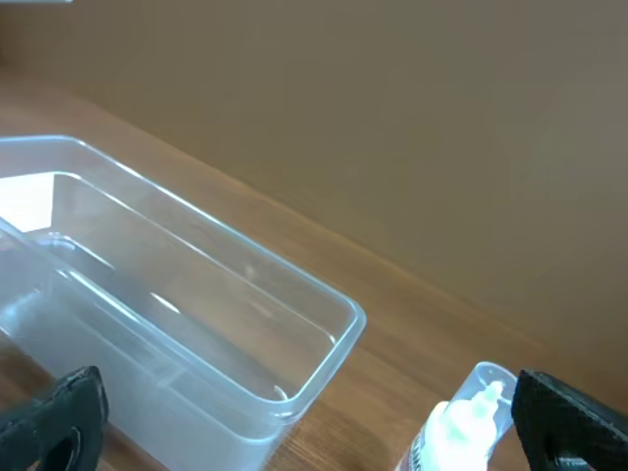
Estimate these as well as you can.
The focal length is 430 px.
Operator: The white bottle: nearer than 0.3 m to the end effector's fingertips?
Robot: yes
